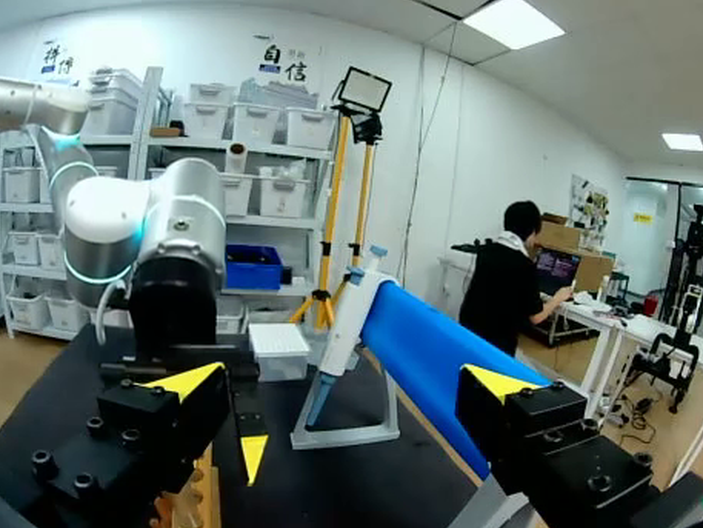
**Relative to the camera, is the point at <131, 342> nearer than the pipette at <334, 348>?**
No.

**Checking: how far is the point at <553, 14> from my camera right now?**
1400 millimeters.

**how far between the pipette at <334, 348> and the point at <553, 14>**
2521 millimeters.

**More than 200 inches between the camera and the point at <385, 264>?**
No.

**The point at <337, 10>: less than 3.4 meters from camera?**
Yes.

